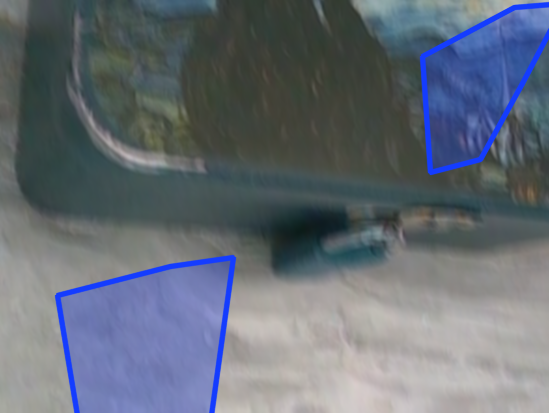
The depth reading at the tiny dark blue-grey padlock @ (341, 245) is 0.19 m.
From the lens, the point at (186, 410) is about 0.20 m away.
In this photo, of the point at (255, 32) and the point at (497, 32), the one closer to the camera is the point at (255, 32).
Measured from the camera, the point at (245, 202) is 0.17 m away.
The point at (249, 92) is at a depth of 0.14 m.
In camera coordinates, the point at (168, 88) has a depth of 0.13 m.
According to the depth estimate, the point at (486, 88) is 0.17 m from the camera.
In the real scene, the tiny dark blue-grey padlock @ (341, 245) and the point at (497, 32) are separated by 0.07 m, point to point.
